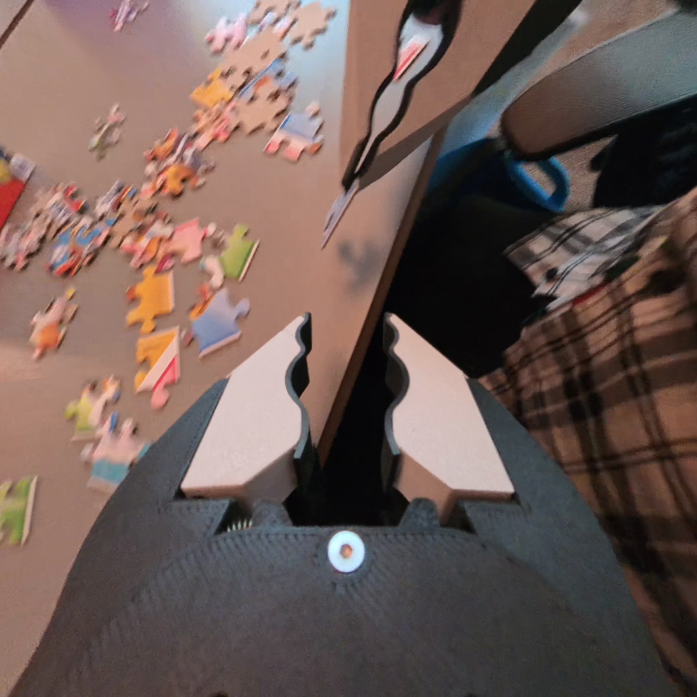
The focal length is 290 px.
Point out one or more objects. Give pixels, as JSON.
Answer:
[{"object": "blue handle", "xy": [543, 184]}]

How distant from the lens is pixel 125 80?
0.294 m

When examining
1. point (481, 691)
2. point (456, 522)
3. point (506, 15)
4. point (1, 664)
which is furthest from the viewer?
point (1, 664)

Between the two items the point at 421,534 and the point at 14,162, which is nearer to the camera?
the point at 421,534

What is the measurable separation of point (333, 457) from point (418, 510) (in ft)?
0.584

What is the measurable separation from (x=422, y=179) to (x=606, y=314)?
140 millimetres

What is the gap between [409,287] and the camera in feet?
1.017

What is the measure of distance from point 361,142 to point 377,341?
0.501ft

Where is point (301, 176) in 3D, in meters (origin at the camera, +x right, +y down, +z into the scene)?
(-0.034, -0.125, 0.213)

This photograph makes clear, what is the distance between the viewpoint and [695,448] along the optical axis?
0.397 feet

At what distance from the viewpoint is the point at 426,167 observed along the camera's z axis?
19.9 centimetres

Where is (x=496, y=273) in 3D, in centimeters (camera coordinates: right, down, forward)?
(14.2, -7.2, 28.0)

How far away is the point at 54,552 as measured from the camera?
182 millimetres

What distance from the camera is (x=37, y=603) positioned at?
17.6 centimetres

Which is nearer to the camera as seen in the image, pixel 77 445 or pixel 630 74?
pixel 77 445

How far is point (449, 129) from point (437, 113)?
2.413ft

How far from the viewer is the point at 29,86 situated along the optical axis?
33.3 centimetres

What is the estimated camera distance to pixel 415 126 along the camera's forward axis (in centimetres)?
12.8
